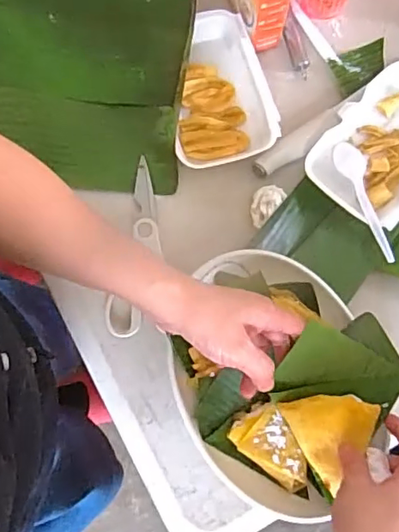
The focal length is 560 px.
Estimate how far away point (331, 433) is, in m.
0.47
